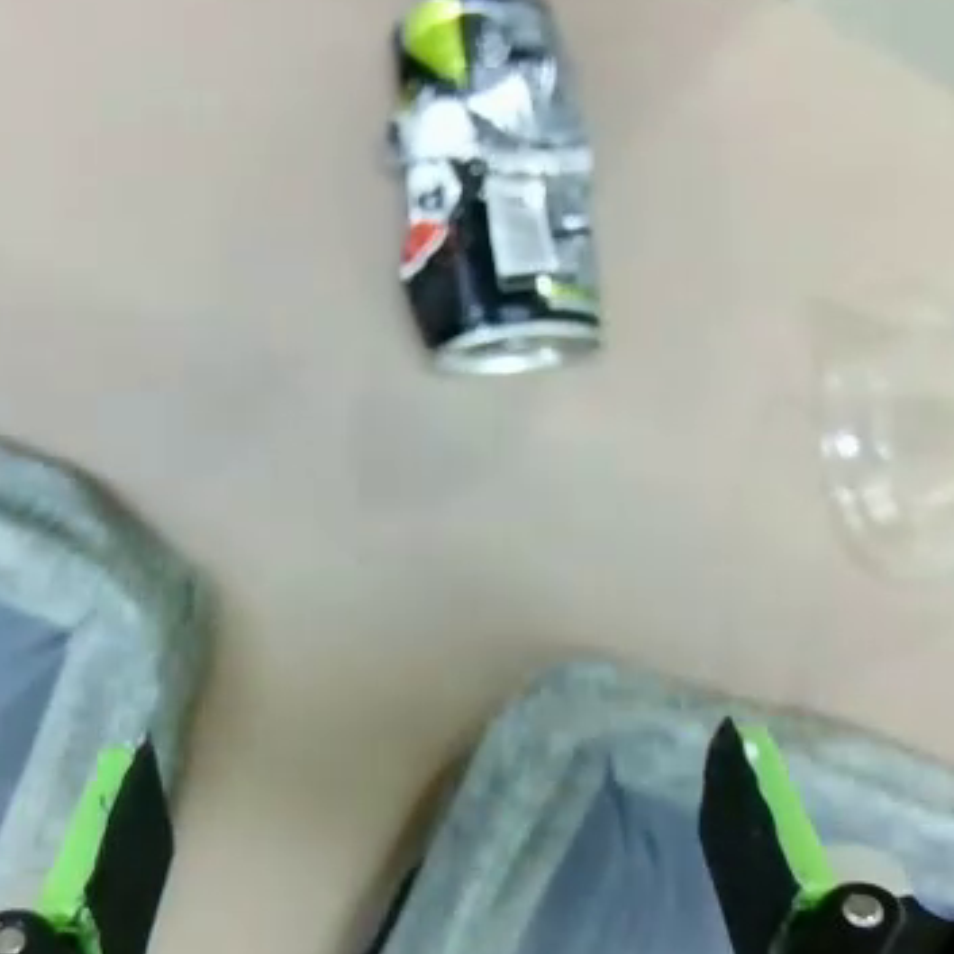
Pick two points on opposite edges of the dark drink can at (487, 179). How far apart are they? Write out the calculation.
Actual size ≈ 5.4 cm
Edge pixels: (404, 186), (590, 172)
Size in pixels = √((590 − 404)² + (186 − 172)²) = 187 px
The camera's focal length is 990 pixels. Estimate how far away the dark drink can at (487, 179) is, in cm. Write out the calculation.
Depth = focal length × actual size / size in pixels = 990 × 5.4 / 187 = 28.6 cm
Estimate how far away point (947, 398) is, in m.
0.306
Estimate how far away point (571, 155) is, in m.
0.267
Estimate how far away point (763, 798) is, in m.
0.111
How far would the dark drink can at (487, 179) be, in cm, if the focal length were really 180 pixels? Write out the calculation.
Depth = focal length × actual size / size in pixels = 180 × 5.4 / 187 = 5.2 cm
